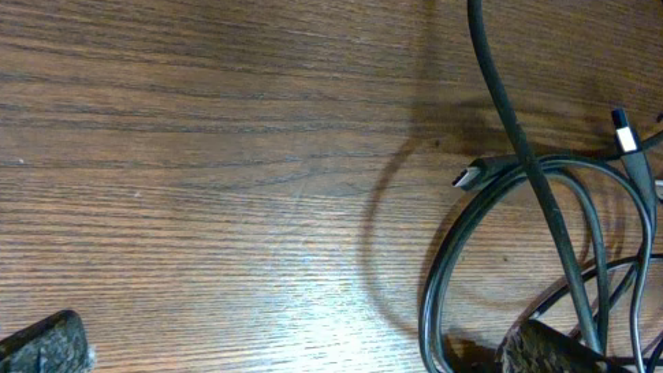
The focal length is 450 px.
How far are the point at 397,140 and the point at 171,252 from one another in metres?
0.08

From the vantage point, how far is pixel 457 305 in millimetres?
185

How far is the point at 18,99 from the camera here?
10.1cm

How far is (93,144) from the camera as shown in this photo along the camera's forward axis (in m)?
0.11

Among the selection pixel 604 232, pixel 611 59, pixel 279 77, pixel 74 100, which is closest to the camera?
pixel 74 100

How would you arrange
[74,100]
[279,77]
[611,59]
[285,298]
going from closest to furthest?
[74,100]
[279,77]
[285,298]
[611,59]

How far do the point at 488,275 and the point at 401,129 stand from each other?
8.0 centimetres

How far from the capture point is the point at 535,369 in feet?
0.29

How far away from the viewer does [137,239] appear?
122 millimetres

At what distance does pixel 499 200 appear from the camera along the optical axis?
6.76 inches

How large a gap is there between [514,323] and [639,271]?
7.6cm

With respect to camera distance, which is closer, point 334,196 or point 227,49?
point 227,49

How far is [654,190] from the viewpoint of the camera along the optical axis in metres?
0.20

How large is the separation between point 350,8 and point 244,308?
9.9cm

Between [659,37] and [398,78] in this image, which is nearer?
[398,78]

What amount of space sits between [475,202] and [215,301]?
10.0cm

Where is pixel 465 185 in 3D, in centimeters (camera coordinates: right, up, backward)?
(4.9, 0.1, -16.5)

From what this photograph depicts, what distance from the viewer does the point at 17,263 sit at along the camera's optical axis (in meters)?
0.11

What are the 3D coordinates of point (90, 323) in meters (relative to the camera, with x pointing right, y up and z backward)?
(-0.069, -0.039, -0.123)

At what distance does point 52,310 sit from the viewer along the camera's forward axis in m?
0.12

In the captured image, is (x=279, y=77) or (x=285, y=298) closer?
(x=279, y=77)

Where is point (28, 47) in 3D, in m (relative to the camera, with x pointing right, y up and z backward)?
(-0.071, 0.033, -0.099)

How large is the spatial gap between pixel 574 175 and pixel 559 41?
0.06 metres
